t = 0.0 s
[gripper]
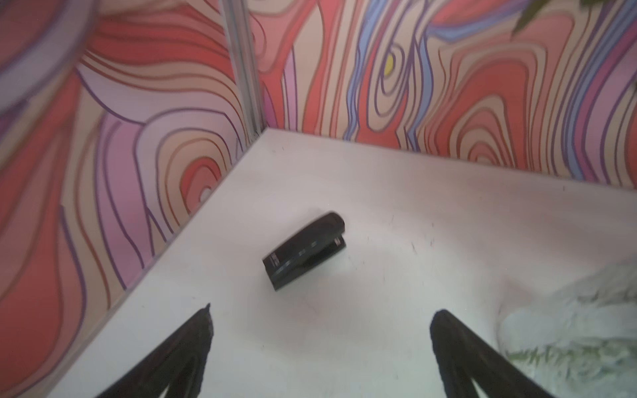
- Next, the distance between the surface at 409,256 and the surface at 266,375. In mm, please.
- Approx. 199 mm
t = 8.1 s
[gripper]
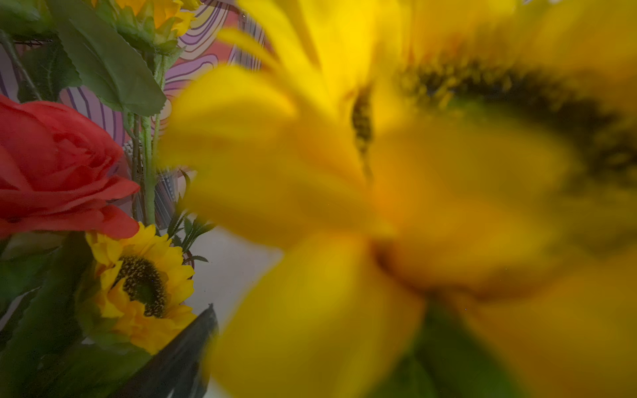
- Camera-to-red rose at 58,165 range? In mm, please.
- Approx. 109 mm
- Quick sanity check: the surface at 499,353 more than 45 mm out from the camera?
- Yes
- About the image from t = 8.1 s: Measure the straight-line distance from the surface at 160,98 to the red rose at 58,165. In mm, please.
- Approx. 107 mm
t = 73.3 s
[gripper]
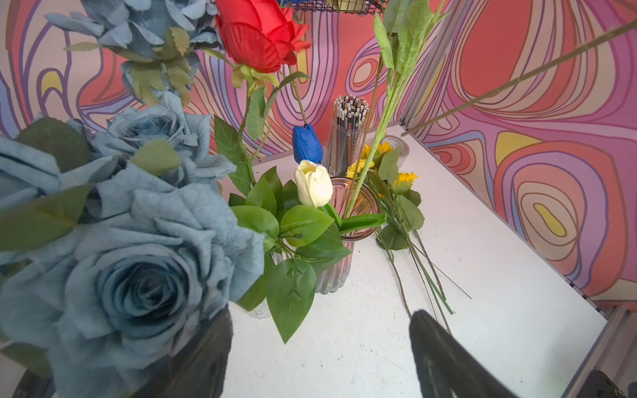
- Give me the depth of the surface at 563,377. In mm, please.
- Approx. 409 mm
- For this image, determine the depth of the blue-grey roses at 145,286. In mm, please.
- Approx. 83 mm
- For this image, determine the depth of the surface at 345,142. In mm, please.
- Approx. 547 mm
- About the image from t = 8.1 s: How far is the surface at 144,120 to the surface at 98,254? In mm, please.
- Approx. 143 mm
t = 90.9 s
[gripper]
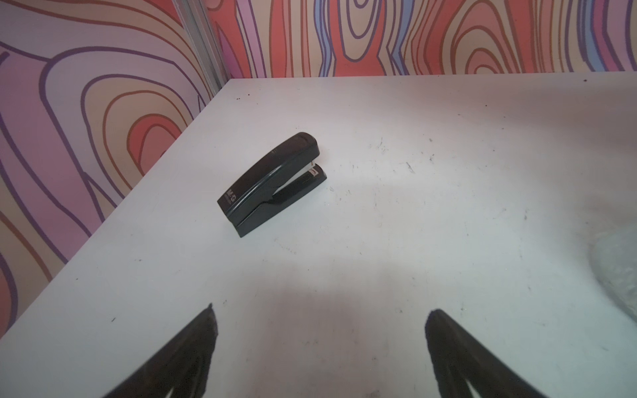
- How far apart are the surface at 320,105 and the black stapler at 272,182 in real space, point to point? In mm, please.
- Approx. 190 mm
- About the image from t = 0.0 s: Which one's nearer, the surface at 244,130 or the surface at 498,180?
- The surface at 498,180
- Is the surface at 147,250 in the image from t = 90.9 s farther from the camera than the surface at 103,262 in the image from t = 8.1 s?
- Yes
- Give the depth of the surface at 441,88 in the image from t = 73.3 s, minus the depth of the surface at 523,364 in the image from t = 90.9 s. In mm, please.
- 606 mm
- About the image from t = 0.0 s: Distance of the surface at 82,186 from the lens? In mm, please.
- Approx. 228 mm
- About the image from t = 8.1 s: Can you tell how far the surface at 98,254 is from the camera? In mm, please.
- Approx. 123 mm
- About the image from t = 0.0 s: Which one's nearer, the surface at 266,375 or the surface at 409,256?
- The surface at 266,375
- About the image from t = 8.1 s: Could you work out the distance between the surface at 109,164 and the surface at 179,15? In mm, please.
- Approx. 134 mm
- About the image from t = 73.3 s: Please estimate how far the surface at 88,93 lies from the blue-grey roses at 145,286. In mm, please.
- Approx. 480 mm
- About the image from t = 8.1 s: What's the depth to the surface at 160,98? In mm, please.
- Approx. 193 mm
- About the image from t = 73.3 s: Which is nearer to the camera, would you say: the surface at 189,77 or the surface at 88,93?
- The surface at 189,77
